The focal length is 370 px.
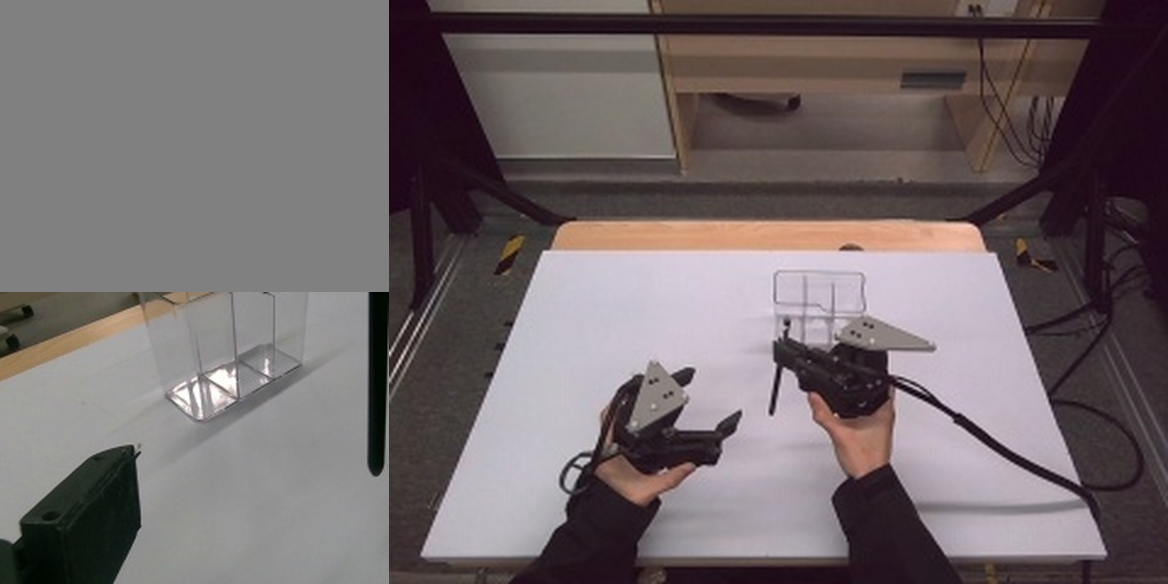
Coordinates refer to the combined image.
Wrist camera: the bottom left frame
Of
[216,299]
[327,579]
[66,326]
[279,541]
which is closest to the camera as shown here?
[327,579]

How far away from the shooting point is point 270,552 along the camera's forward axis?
0.208 metres

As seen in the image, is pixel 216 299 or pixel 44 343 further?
pixel 44 343

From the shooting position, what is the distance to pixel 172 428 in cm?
30.2

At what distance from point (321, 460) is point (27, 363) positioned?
0.363 metres

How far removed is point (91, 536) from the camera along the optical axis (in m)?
0.078

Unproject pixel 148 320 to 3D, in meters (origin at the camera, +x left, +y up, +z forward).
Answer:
(0.034, 0.089, 0.280)

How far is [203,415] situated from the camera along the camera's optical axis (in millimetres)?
298

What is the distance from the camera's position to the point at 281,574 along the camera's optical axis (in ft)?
0.649

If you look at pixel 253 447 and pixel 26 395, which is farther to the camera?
pixel 26 395

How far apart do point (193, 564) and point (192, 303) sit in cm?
16.1

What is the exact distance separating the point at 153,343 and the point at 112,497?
225 millimetres

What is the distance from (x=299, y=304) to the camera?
11.66 inches

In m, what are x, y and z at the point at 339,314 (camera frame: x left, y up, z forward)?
(-0.168, 0.143, 0.405)

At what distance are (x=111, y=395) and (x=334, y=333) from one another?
0.786 ft

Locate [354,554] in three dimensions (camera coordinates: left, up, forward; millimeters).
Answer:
(-92, -67, 198)

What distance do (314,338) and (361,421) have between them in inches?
5.41

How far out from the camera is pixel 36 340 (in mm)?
1804

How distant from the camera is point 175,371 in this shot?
28.9 cm

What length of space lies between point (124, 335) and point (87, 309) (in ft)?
5.651

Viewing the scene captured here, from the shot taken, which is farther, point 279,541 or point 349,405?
point 349,405

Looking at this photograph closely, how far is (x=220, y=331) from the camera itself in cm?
26.2

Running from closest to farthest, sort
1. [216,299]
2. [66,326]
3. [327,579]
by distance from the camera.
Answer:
[327,579] < [216,299] < [66,326]
